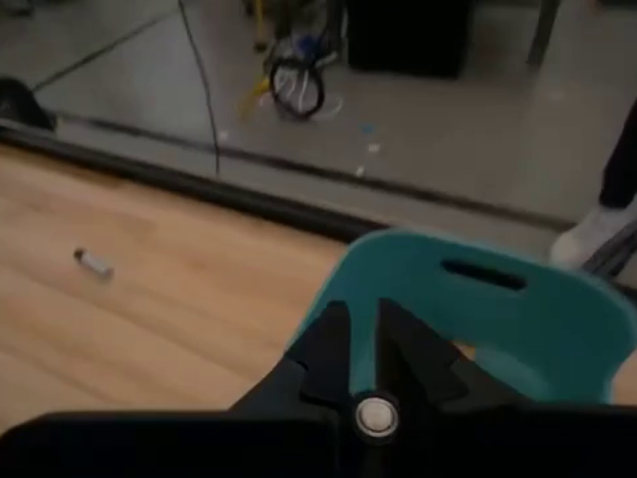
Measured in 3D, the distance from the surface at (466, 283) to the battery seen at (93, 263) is 29.0 centimeters.
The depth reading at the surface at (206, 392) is 27.5 centimeters.
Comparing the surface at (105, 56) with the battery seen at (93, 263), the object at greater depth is the surface at (105, 56).
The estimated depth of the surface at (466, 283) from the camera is 25.5 centimeters.
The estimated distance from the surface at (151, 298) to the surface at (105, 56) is 315.9 centimeters.
